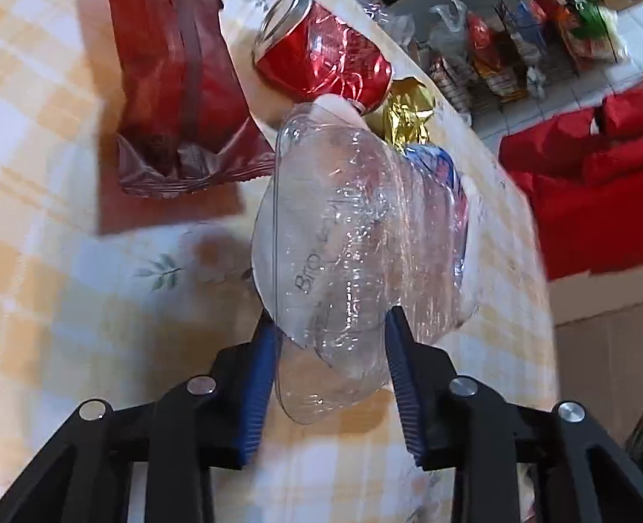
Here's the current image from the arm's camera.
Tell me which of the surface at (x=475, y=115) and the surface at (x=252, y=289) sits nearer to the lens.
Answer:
The surface at (x=252, y=289)
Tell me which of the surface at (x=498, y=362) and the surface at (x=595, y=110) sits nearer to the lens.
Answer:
The surface at (x=498, y=362)
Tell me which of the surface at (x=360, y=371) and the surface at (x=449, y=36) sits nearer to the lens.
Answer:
The surface at (x=360, y=371)
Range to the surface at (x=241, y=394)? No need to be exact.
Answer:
80 mm
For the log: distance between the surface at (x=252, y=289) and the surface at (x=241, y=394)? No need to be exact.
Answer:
110 mm
